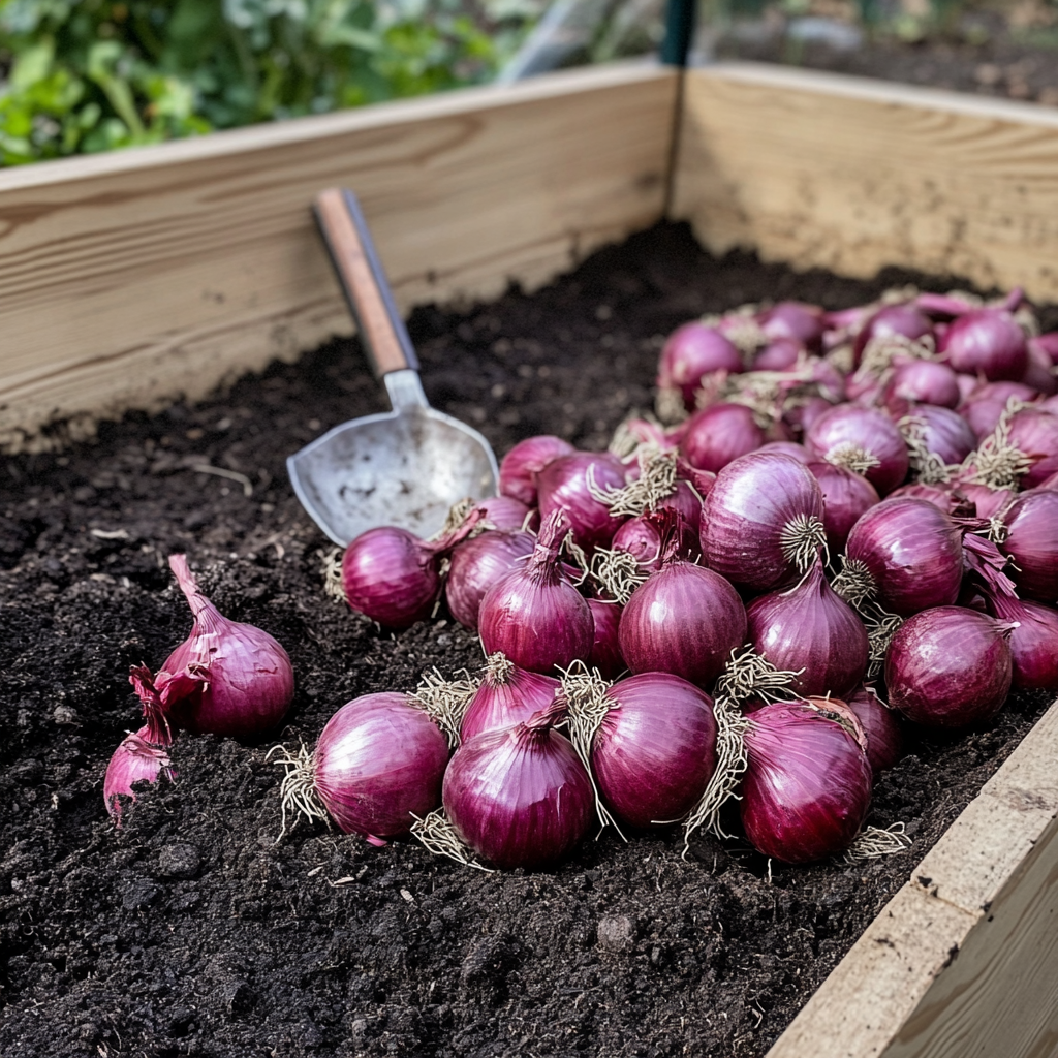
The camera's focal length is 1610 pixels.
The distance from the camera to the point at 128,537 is 881mm.
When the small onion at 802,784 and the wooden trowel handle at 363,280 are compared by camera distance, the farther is the wooden trowel handle.
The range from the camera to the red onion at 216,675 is 724mm.
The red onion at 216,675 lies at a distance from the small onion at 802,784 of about 264mm.
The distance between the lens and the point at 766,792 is 667mm.
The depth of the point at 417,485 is 945mm.
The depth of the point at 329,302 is 1086mm.
